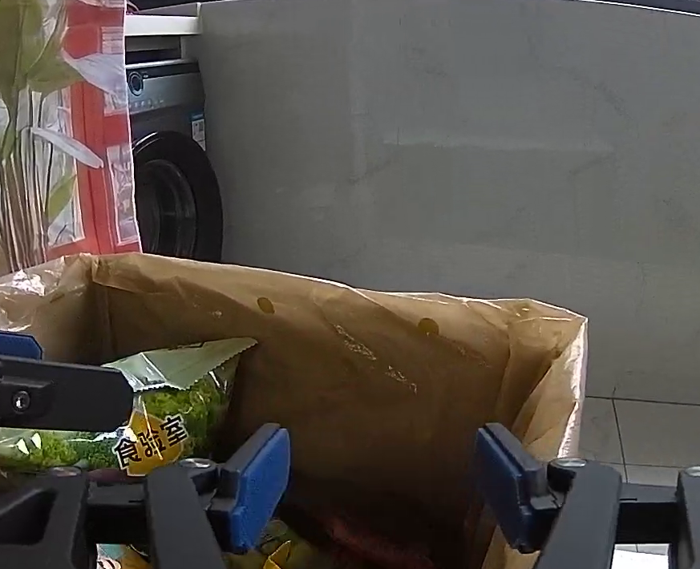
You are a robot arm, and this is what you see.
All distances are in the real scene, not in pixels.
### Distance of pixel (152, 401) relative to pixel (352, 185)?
Between pixel (352, 185) and pixel (152, 401), the distance is 47.8 inches.

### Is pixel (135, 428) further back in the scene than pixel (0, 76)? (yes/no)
no

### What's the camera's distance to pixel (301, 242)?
The z-distance from the camera to pixel (301, 242) is 60.6 inches.

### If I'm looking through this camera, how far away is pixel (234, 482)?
The image puts pixel (234, 482) at a depth of 3.8 inches.

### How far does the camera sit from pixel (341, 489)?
As far as I can tell, pixel (341, 489) is 12.5 inches from the camera.

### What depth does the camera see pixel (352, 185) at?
Pixel (352, 185) is at a depth of 57.0 inches.

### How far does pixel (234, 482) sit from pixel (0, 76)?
Going straight from pixel (0, 76) to pixel (234, 482) covers 26.7 inches.

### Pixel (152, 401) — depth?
Along the camera's viewing axis, pixel (152, 401) is 10.8 inches out.

